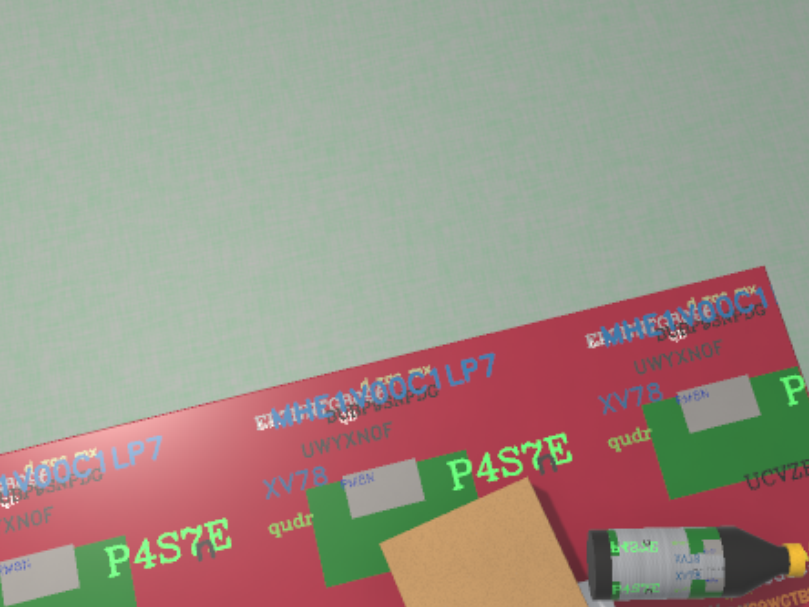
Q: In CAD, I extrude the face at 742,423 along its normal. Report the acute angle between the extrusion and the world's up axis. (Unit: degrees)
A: About 0 degrees.
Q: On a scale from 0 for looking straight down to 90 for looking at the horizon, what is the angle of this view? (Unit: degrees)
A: About 18 degrees.
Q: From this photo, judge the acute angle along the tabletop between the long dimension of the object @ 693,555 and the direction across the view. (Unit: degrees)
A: About 1 degree.
